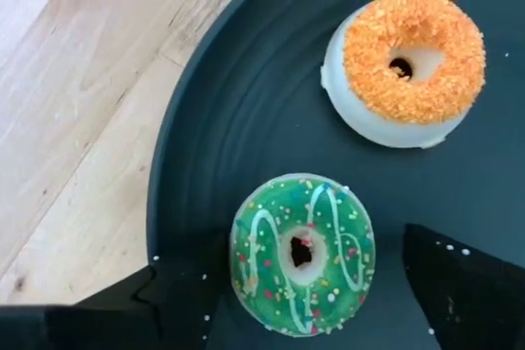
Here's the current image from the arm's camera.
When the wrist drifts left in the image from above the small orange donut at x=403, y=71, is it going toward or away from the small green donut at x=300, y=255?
toward

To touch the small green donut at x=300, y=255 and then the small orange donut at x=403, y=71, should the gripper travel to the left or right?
right

